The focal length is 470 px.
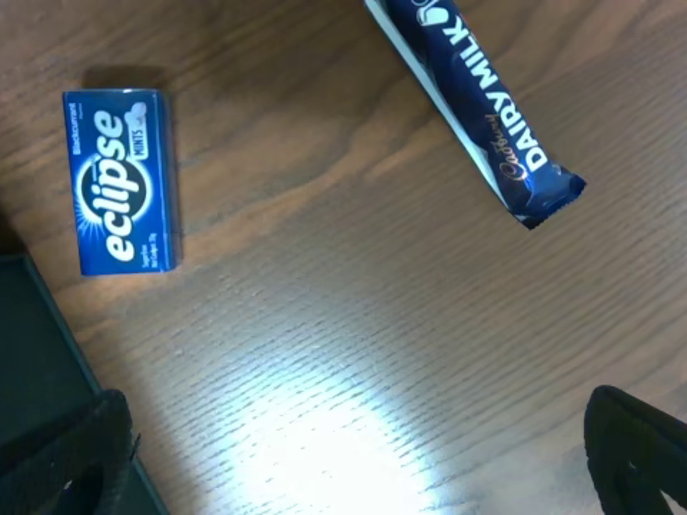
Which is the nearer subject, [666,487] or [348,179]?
[666,487]

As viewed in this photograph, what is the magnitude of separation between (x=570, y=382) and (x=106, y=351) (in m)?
0.238

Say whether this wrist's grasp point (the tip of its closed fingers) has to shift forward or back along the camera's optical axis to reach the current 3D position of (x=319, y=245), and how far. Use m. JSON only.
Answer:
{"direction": "forward", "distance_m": 0.132}

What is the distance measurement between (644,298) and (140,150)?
0.259 meters

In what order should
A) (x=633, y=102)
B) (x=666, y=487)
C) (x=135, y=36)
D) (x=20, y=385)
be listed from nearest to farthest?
(x=666, y=487), (x=20, y=385), (x=135, y=36), (x=633, y=102)

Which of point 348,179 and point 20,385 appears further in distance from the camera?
point 348,179

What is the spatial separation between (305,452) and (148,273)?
120mm

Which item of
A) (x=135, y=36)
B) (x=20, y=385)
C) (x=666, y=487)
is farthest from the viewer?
(x=135, y=36)

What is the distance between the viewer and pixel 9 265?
0.204 metres

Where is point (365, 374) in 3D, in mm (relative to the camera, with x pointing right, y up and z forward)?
(11, -59, 237)

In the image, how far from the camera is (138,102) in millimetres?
192

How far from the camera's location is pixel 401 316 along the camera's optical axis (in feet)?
0.769

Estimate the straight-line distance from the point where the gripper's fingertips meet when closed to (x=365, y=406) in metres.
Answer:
0.150

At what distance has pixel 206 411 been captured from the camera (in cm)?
23.2

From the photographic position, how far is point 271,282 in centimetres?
22.7

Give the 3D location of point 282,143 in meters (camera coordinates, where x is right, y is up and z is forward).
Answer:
(-0.029, 0.054, 0.220)

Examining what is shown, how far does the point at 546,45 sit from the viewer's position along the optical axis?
0.224 metres

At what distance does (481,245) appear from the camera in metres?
0.233

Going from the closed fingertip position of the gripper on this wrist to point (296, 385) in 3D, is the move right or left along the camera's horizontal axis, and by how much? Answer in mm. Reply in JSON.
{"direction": "left", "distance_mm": 25}

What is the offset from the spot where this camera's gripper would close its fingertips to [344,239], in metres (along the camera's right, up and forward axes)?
(-0.001, 0.043, 0.133)

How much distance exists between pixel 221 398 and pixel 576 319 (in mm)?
188

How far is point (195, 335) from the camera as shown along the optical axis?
22.7 cm

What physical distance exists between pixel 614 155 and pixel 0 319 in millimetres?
289

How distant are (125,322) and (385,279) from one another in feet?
0.419

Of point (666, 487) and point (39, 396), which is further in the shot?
point (39, 396)

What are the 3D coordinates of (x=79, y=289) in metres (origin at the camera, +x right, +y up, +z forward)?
(-0.125, -0.015, 0.220)

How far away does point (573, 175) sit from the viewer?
214mm
